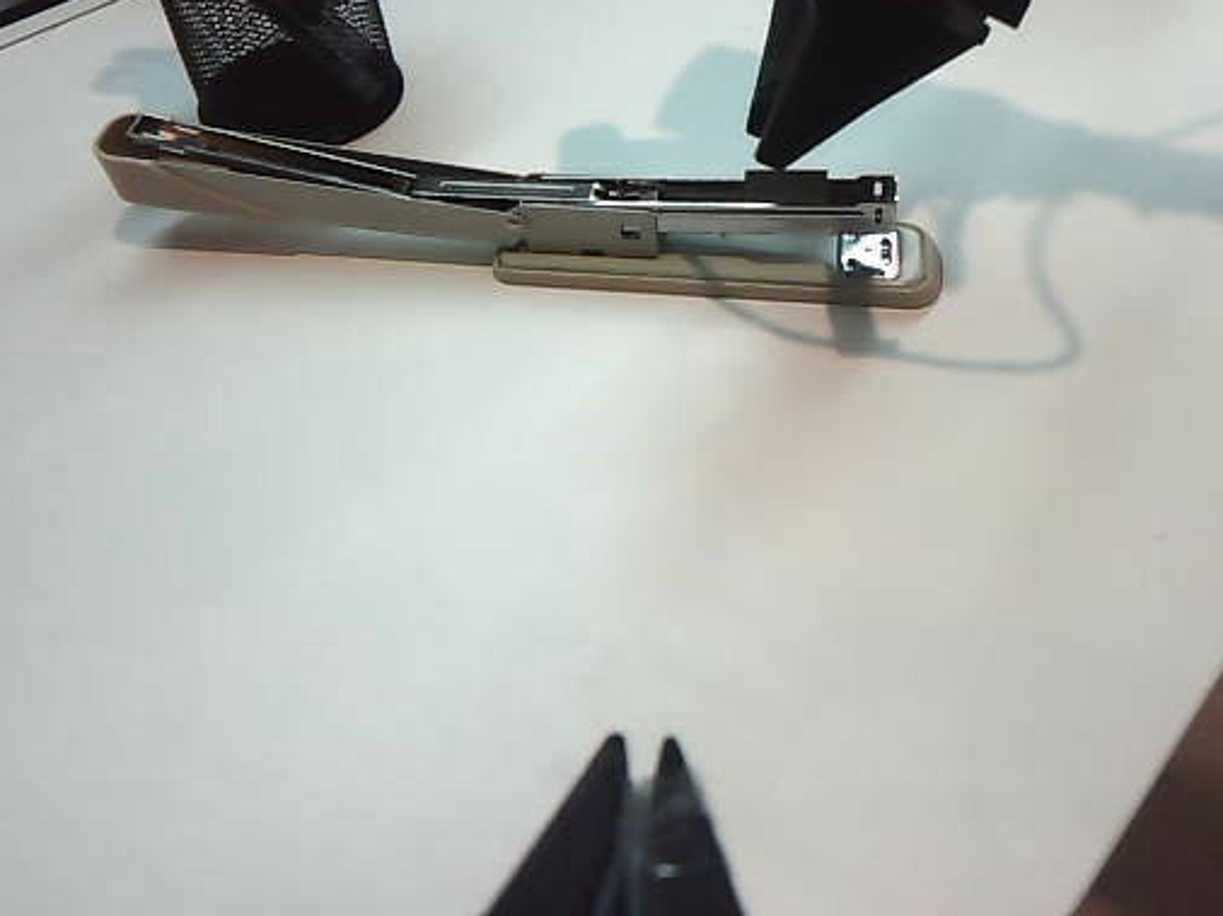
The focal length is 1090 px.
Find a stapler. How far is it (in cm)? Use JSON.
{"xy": [808, 238], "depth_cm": 40.1}
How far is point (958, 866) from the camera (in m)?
0.262
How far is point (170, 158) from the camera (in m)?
0.377
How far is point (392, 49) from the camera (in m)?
0.497
